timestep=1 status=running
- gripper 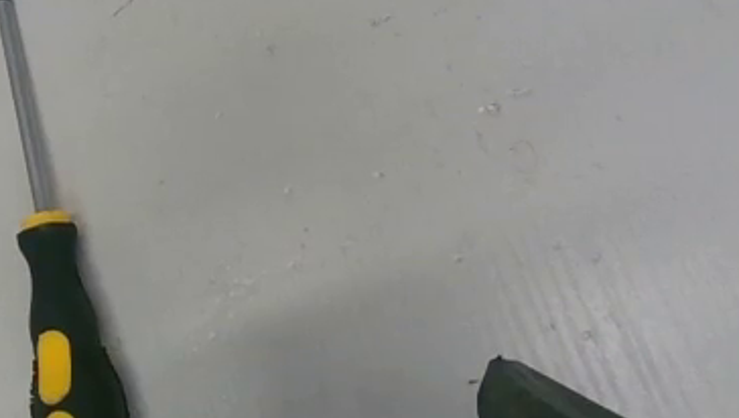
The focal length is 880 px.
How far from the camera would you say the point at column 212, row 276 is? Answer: 287 millimetres
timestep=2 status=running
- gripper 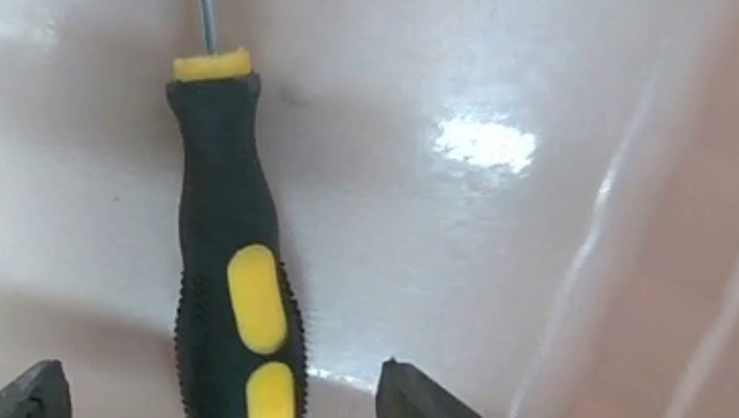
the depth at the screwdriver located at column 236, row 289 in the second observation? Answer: 194 millimetres
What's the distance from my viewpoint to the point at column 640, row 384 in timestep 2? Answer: 206 millimetres
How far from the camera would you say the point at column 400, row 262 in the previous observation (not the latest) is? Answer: 282 millimetres
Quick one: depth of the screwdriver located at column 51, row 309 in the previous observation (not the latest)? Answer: 270 millimetres
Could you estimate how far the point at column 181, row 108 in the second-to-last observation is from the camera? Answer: 299 millimetres
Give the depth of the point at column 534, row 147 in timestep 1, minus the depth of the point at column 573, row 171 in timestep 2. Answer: 69 millimetres
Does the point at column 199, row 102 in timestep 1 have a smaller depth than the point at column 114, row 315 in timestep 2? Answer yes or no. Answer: No
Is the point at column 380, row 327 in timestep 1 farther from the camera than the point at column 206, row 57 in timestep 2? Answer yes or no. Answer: Yes
